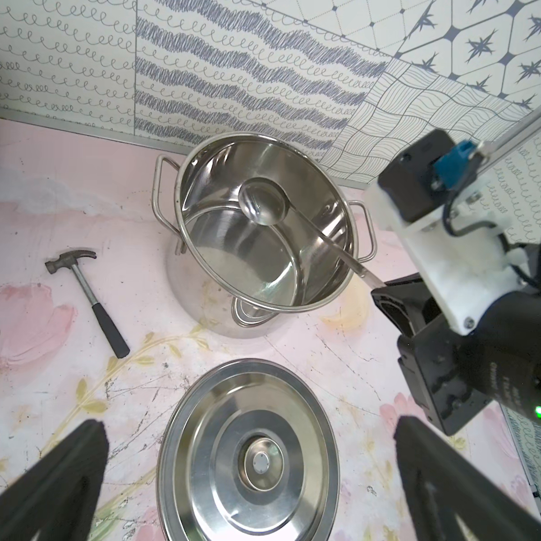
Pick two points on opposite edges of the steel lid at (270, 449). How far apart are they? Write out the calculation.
True size ≈ 26.4 cm
Edges: (160, 449), (336, 449)
Size in pixels = 336 - 160 = 176 px
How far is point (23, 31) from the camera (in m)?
0.443
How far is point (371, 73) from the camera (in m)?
0.542
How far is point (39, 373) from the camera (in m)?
0.387
